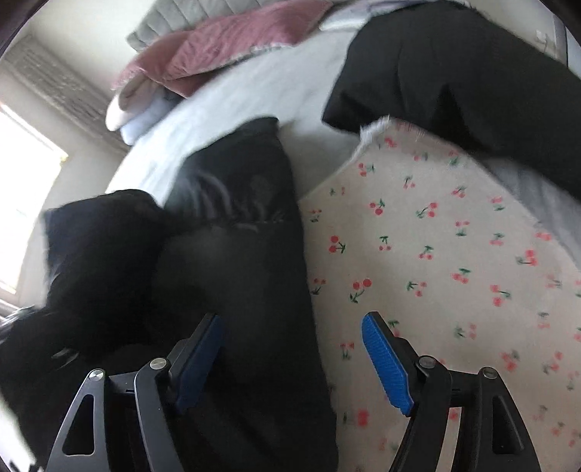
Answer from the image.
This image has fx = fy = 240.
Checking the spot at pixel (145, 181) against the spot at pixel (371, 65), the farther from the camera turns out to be the spot at pixel (145, 181).
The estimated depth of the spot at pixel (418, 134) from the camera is 159 millimetres.
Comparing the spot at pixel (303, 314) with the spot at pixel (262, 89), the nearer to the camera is the spot at pixel (303, 314).
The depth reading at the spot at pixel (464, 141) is 137 millimetres.
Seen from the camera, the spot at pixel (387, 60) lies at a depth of 146 millimetres.
